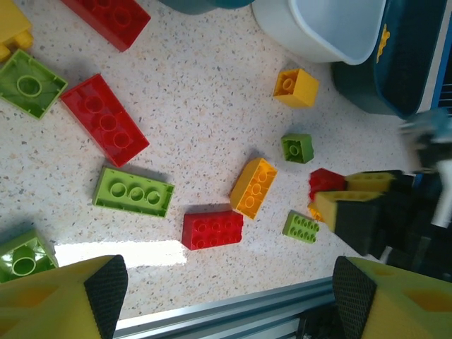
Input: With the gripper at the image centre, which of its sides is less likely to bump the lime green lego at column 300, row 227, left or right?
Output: Left.
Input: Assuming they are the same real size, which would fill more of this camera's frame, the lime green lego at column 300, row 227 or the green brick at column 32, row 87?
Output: The green brick.
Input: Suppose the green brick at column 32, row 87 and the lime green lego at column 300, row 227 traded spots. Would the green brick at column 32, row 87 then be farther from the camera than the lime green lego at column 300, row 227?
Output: Yes.
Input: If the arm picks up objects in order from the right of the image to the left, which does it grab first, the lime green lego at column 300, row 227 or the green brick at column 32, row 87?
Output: The lime green lego.
